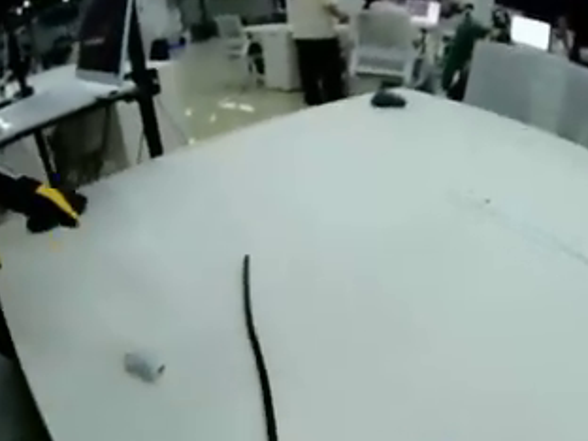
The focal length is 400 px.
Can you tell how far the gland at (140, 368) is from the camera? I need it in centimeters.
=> 29.2 cm
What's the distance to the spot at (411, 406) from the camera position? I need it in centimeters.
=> 27.0 cm
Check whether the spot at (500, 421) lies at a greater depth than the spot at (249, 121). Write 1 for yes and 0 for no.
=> 0
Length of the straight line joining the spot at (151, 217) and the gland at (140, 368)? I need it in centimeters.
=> 26.4 cm
